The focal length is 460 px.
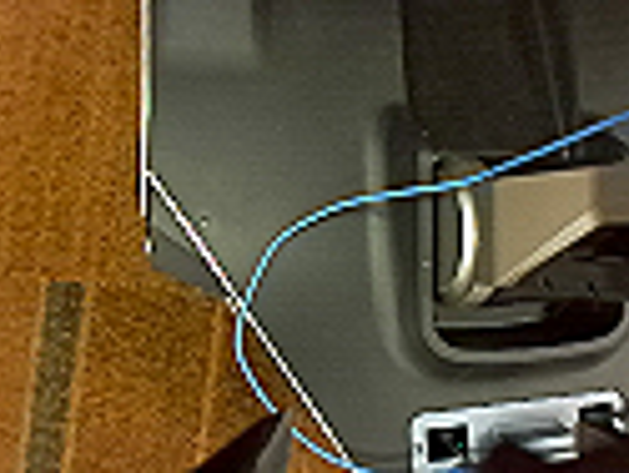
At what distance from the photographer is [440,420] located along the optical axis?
1.282 ft

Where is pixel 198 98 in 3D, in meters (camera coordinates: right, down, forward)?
(-0.096, -0.116, 0.392)

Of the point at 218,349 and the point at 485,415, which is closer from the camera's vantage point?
the point at 485,415

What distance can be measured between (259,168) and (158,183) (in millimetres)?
80

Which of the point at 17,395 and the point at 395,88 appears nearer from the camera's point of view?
the point at 395,88

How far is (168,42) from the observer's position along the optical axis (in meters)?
0.394

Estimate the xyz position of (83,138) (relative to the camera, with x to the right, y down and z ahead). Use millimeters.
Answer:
(-317, -136, 663)

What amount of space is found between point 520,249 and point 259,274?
0.663 feet

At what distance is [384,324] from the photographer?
0.388 m

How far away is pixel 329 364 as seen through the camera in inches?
15.13

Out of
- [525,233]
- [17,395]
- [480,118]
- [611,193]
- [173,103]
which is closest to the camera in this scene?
[611,193]

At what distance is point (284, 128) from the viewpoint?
0.398m

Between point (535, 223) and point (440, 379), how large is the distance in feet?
0.601

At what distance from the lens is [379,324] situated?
1.273ft

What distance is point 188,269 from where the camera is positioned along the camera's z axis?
1.392 ft

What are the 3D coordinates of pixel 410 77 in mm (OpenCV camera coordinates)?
(96, -159, 451)

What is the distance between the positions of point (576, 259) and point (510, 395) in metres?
0.197

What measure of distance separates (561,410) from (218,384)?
1.551ft

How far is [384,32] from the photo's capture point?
0.419 metres

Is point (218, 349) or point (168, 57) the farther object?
point (218, 349)

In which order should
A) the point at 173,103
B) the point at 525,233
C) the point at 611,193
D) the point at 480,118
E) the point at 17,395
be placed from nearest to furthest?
the point at 611,193 < the point at 525,233 < the point at 173,103 < the point at 480,118 < the point at 17,395

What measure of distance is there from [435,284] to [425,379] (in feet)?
0.294

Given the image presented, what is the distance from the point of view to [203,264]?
0.402 meters
